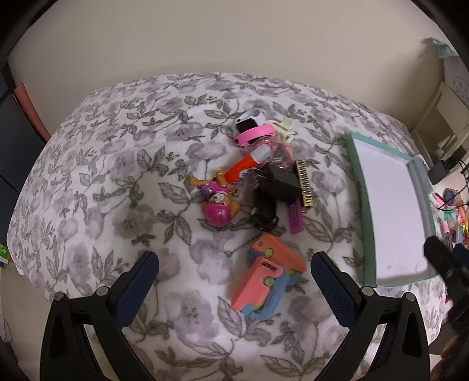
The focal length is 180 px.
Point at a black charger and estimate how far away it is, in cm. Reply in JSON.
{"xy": [281, 184], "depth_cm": 20.8}
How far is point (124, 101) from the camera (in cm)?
38.7
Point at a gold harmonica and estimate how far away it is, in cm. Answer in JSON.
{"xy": [304, 187], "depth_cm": 23.6}
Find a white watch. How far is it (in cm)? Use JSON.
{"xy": [249, 121], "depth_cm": 27.1}
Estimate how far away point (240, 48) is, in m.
0.369
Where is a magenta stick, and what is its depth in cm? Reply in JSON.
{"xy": [295, 220], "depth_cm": 22.3}
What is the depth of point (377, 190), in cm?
25.5
